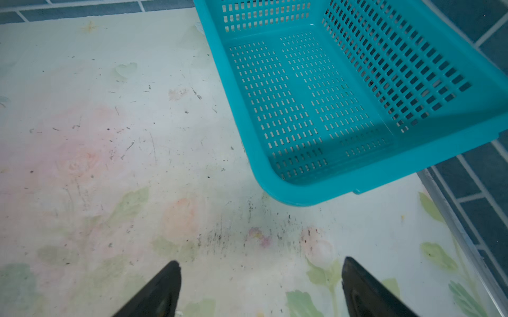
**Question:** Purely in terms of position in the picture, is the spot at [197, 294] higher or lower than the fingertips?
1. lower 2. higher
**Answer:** 1

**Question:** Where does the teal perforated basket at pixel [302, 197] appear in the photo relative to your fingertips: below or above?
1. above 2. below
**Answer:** 1

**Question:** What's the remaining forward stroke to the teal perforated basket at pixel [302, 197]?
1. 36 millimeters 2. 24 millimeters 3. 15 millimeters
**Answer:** 1

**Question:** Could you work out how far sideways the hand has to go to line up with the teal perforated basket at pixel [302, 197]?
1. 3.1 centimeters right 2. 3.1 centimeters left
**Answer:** 1

